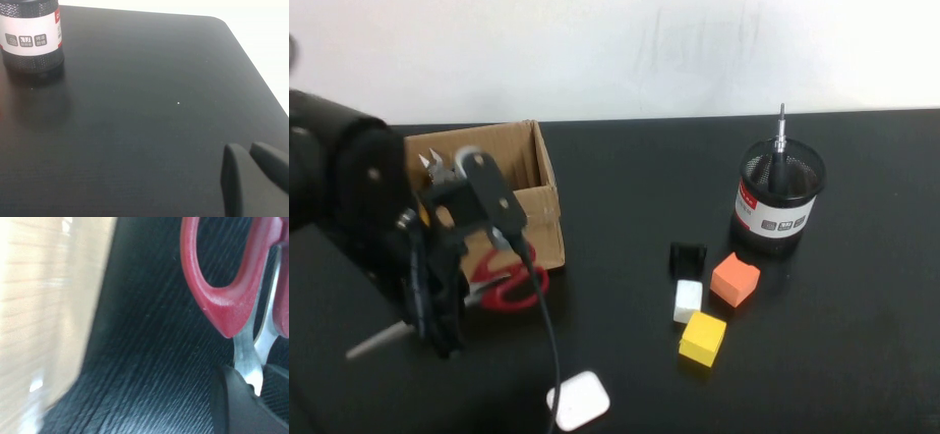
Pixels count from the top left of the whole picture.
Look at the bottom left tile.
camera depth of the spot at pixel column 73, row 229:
203 mm.
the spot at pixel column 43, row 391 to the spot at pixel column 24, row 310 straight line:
81 mm.
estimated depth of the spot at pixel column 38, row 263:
200 mm.
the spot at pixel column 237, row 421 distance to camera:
71 mm.
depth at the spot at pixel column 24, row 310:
206 mm.
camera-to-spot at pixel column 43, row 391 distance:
246 mm.
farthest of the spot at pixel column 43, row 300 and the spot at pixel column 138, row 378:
The spot at pixel column 138, row 378.
